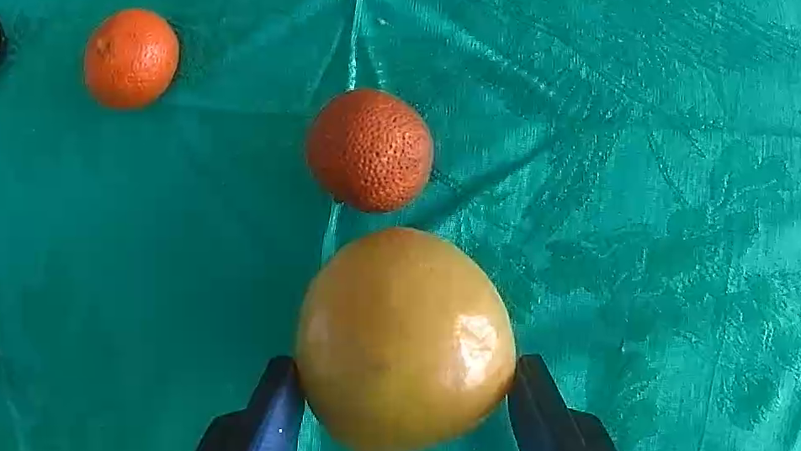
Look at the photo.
### Counting pixel rows from the top of the image, which of the brown fruit at column 370, row 149 or the yellow fruit at column 403, row 354 has the higher row index?
The yellow fruit.

### If this photo were turned upside down, which would then appear higher in it: the brown fruit at column 370, row 149 or the yellow fruit at column 403, row 354?
The yellow fruit.

